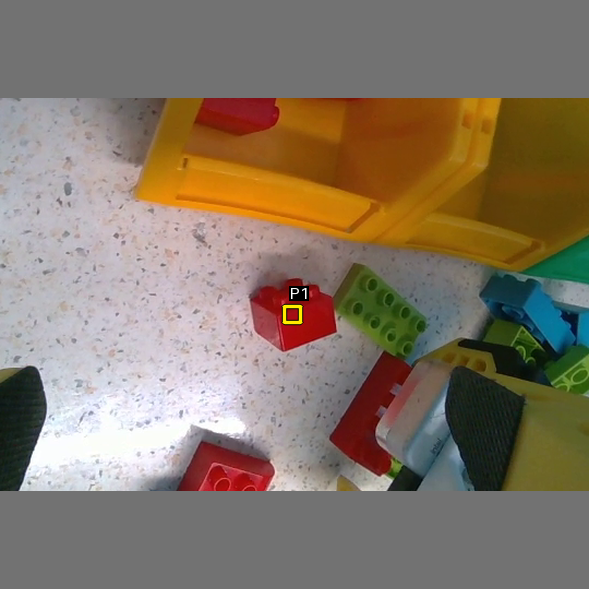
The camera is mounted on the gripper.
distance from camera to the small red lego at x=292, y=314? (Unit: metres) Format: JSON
{"answer_m": 0.203}

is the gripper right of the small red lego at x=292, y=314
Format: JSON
{"answer": false}

